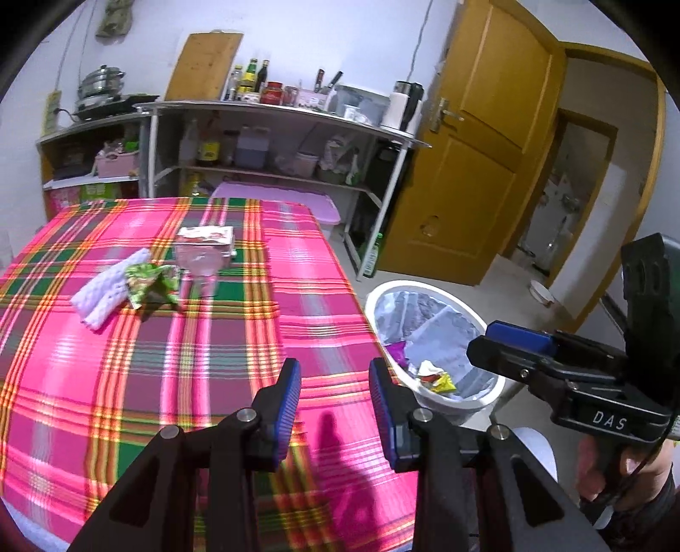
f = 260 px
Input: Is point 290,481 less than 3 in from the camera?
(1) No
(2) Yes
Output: 1
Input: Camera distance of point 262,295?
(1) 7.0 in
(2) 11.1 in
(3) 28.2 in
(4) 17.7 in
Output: 2
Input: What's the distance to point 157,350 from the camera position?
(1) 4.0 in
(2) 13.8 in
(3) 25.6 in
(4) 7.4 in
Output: 4
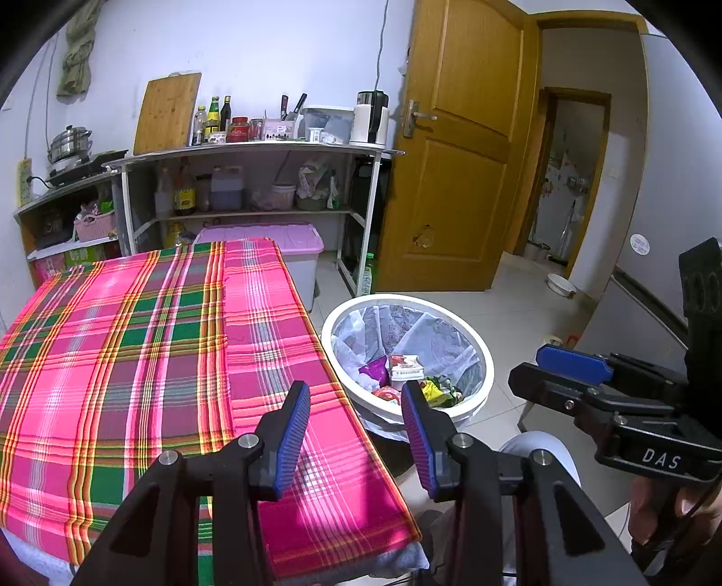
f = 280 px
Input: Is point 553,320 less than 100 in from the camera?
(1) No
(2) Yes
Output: 2
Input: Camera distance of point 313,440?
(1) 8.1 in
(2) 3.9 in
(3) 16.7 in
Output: 1
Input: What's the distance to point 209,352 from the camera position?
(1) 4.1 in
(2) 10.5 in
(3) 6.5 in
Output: 2
